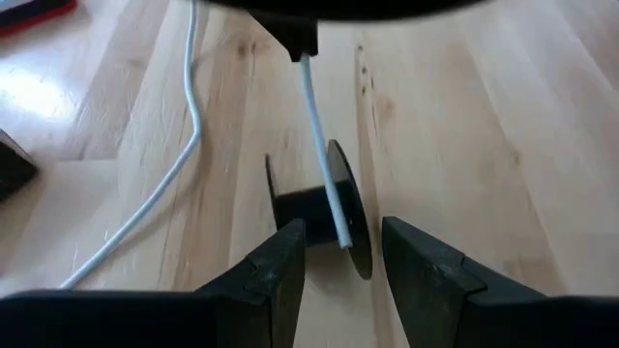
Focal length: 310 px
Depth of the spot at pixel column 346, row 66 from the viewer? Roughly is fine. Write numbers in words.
twenty-five centimetres
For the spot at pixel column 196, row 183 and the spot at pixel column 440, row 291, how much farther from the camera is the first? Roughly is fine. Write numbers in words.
fourteen centimetres
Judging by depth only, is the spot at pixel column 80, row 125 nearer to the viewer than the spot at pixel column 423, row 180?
no
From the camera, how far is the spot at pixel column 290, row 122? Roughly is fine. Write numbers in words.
twenty-two centimetres
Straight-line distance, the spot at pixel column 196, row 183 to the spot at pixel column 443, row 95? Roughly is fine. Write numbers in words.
eighteen centimetres
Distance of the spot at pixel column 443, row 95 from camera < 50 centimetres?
yes
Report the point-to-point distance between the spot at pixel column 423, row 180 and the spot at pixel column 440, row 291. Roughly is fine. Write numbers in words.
fourteen centimetres
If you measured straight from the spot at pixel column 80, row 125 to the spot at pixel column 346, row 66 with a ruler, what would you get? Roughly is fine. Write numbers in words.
twenty-one centimetres
